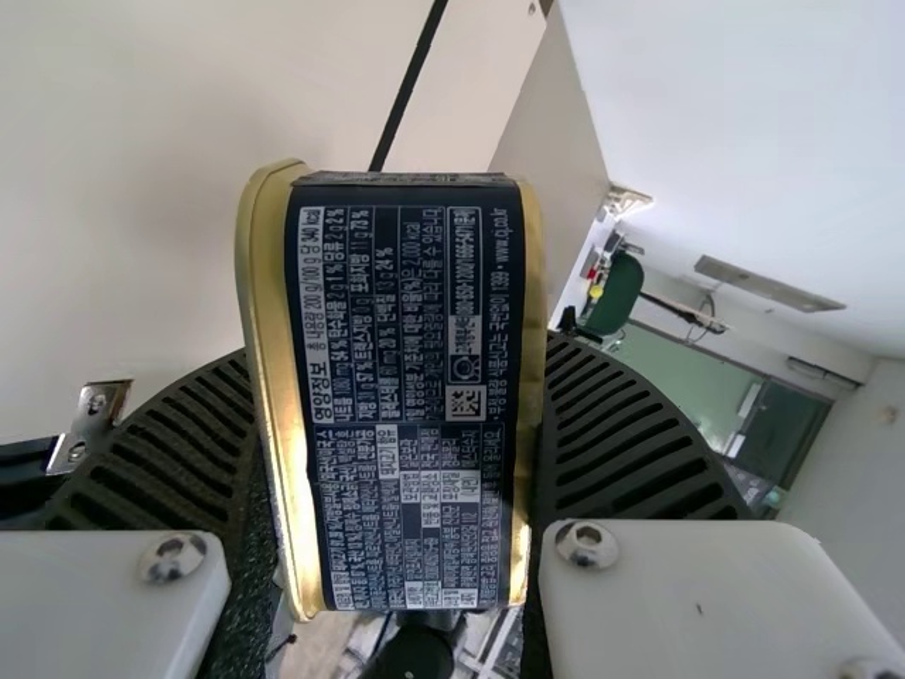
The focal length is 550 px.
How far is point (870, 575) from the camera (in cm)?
343.7
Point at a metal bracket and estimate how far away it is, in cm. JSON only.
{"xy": [102, 399], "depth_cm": 42.5}
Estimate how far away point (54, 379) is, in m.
0.382
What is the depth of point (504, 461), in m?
0.100
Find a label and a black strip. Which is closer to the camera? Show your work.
Label: at (406, 275), depth ≈ 8.9 cm
Black strip: at (398, 112), depth ≈ 60.8 cm
Compare the depths: 8.9 < 60.8
Answer: label
